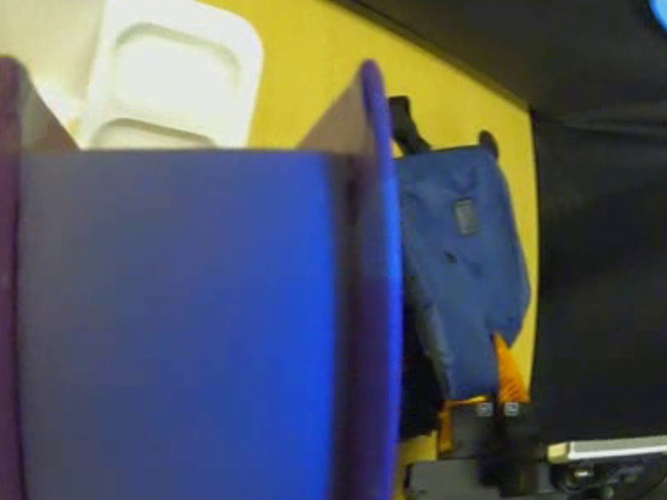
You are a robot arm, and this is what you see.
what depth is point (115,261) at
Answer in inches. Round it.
It's about 3 in away.

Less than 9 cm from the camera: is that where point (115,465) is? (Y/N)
Y.

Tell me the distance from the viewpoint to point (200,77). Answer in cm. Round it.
Approximately 33 cm.

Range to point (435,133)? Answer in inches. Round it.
I'd say 29 in.

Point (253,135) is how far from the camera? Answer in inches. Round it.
22 in from the camera.

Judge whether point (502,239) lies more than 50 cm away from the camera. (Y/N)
Y.

